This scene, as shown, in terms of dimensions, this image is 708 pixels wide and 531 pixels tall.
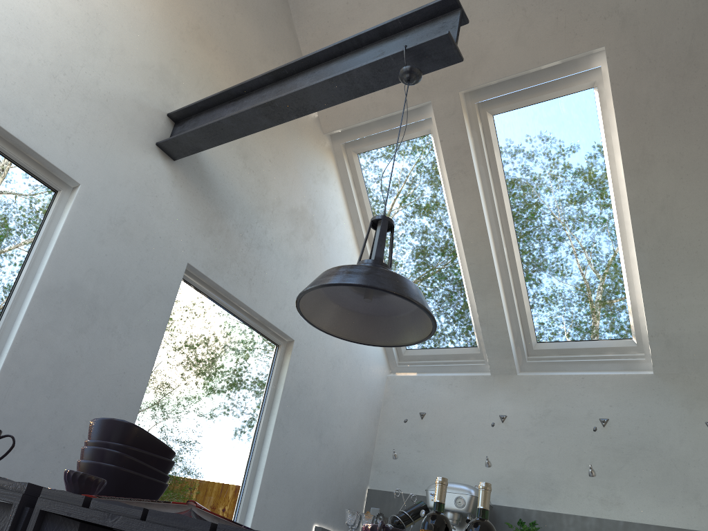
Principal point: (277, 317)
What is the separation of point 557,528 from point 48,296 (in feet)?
10.1

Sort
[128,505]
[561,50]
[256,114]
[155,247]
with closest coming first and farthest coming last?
[128,505] < [256,114] < [155,247] < [561,50]

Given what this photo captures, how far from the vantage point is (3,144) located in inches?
98.8

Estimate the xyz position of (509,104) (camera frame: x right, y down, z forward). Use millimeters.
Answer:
(1406, -1286, 3663)

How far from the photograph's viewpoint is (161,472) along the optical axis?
57.5 inches

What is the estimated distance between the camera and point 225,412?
3.43m

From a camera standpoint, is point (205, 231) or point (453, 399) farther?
point (453, 399)

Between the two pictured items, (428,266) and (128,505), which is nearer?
(128,505)

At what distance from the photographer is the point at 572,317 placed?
3.93 metres

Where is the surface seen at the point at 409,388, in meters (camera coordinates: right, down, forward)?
(0.98, 0.54, 4.56)

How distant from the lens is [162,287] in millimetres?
3041

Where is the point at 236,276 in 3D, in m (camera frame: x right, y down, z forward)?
(-0.25, -0.23, 3.47)

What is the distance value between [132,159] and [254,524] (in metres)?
2.08

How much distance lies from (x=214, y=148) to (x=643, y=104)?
7.51 ft

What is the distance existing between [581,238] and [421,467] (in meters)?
1.84

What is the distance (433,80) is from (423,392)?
2153 millimetres

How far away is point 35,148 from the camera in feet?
8.39

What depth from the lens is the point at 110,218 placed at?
2.83 m

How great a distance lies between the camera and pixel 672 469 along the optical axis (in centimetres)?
334

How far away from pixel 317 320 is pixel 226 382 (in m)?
1.56

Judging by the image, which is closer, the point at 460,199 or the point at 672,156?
the point at 672,156

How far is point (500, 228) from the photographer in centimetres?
391

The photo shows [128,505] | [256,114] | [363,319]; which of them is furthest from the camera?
[256,114]
